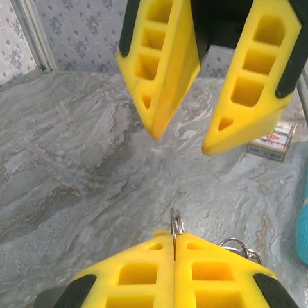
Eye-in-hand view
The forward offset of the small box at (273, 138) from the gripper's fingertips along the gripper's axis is 29.6 cm.
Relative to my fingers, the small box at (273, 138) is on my right.
